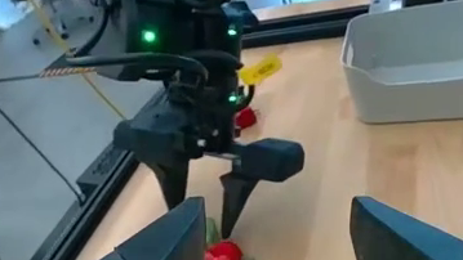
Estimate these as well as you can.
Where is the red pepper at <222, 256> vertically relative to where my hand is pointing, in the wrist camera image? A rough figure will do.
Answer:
16 cm down
